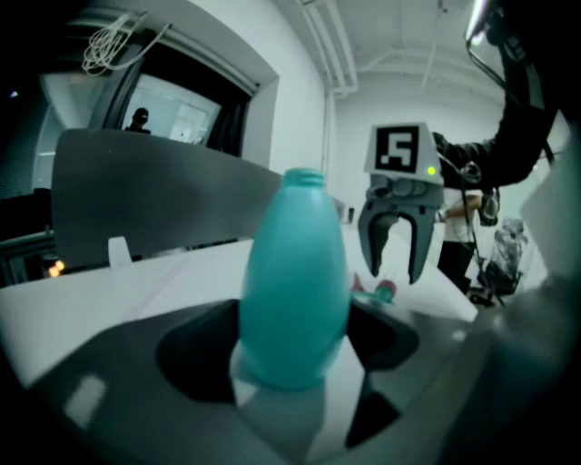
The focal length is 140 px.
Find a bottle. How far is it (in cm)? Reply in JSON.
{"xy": [293, 313], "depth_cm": 5.3}
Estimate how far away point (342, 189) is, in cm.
179.3
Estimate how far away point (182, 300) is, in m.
0.135
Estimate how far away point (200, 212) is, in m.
0.289
